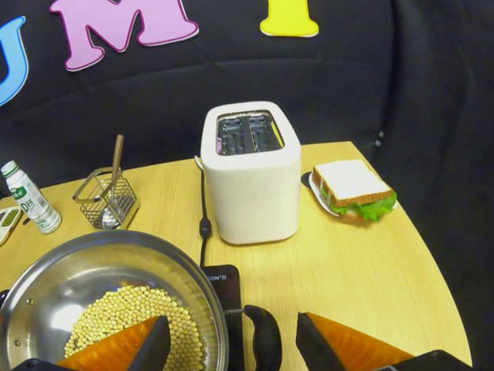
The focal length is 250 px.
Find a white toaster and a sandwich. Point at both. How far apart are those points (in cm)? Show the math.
White toaster: at (250, 184), depth: about 29.7 cm
Sandwich: at (354, 190), depth: about 36.1 cm
Difference in the image plane: about 16.9 cm
Depth difference = 36.1 - 29.7 = 6.4 cm
Total distance = sqrt(difference in the image plane^2 + depth difference^2) = sqrt(16.9^2 + 6.4^2) = 18.1 cm
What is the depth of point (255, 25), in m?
0.479
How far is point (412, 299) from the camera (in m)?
0.254
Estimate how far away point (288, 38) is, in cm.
51.1
